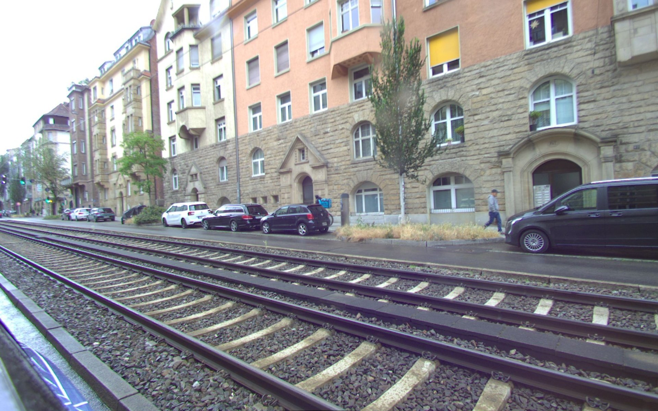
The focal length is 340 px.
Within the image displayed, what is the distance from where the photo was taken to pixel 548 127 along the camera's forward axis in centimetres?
1337

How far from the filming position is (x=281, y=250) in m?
10.3

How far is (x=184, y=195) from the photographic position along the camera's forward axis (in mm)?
31755

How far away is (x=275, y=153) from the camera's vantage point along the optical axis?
76.8ft

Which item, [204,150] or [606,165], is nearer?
[606,165]

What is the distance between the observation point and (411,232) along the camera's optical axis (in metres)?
12.2

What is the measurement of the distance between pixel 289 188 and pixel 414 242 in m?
12.1

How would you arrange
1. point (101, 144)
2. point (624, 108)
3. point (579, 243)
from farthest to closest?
point (101, 144)
point (624, 108)
point (579, 243)

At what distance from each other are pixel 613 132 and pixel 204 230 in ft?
64.1

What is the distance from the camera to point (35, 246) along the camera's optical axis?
1510 cm

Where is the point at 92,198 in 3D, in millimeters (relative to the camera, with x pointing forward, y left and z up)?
(49806, 33700, 903)

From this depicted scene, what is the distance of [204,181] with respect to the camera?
29342 mm

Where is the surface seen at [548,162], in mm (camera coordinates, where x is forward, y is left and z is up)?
(13574, -8914, 1614)

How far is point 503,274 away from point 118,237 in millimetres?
18201

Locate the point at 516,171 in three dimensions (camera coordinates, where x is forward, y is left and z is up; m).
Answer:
(13.83, -7.79, 1.29)

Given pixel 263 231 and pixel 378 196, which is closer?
pixel 263 231

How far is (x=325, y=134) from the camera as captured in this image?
20.4 metres

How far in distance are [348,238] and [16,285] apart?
9.68 meters

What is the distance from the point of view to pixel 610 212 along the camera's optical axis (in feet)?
27.3

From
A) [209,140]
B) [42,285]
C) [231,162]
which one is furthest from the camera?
[209,140]

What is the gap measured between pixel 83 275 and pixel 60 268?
1.70 metres

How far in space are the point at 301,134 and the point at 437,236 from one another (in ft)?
41.8

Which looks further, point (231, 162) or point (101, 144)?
point (101, 144)
